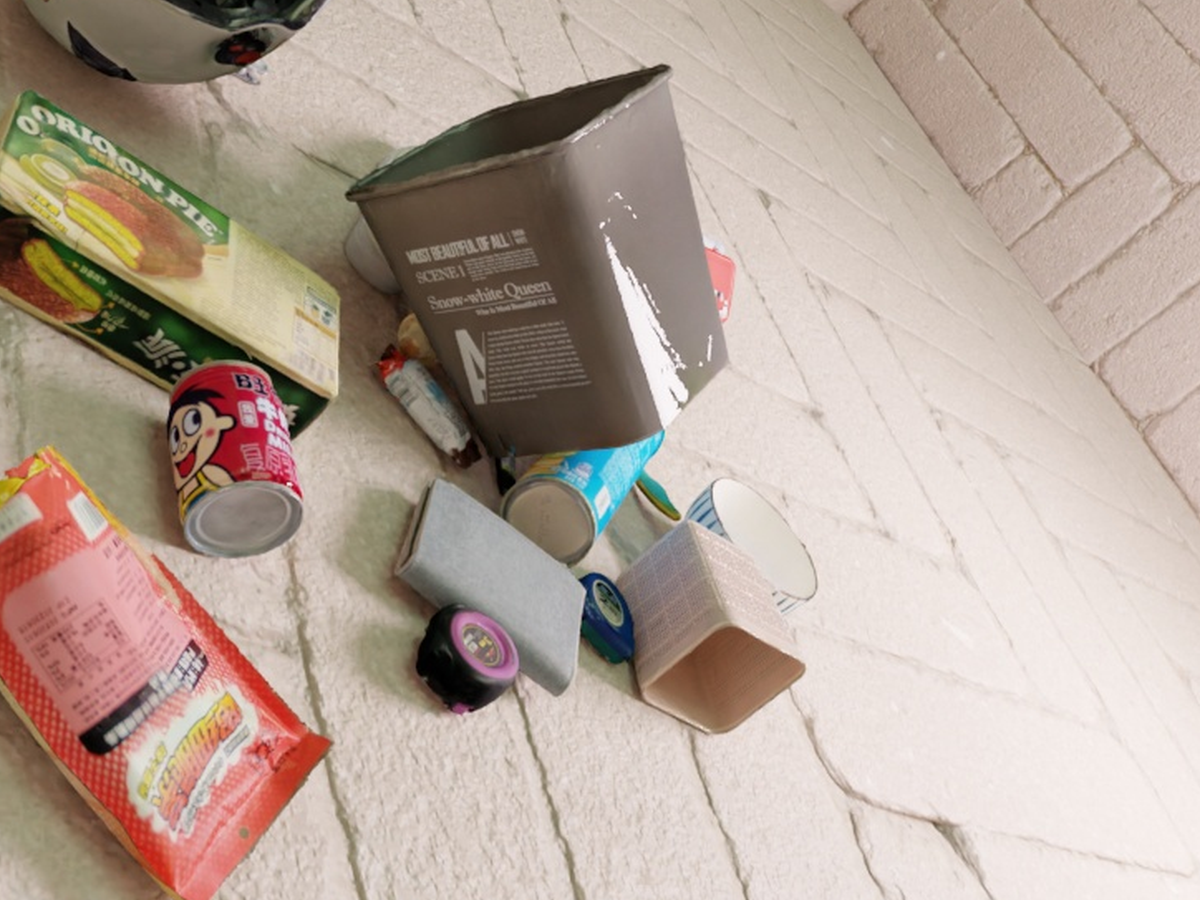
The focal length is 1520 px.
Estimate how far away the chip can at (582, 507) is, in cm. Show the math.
Edge pixels: (659, 432), (566, 566)
Real span across the line of sight ≈ 12.0 cm
Span in the image = sqrt((659 - 566)^2 + (566 - 432)^2) = 163 px
Depth = focal length * real span / span in the image = 1520 * 12.0 / 163 = 111.9 cm
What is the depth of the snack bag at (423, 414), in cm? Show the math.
Edge pixels: (383, 350), (474, 462)
Real span across the line of sight ≈ 10.1 cm
Span in the image = sqrt((474 - 383)^2 + (462 - 350)^2) = 144 px
Depth = focal length * real span / span in the image = 1520 * 10.1 / 144 = 106.6 cm
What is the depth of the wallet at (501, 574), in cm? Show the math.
Edge pixels: (412, 522), (578, 649)
Real span across the line of sight ≈ 13.3 cm
Span in the image = sqrt((578 - 412)^2 + (649 - 522)^2) = 209 px
Depth = focal length * real span / span in the image = 1520 * 13.3 / 209 = 96.7 cm
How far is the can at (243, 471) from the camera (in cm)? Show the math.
Edge pixels: (214, 361), (250, 557)
Real span across the line of sight ≈ 11.0 cm
Span in the image = sqrt((250 - 214)^2 + (557 - 361)^2) = 199 px
Depth = focal length * real span / span in the image = 1520 * 11.0 / 199 = 84.0 cm
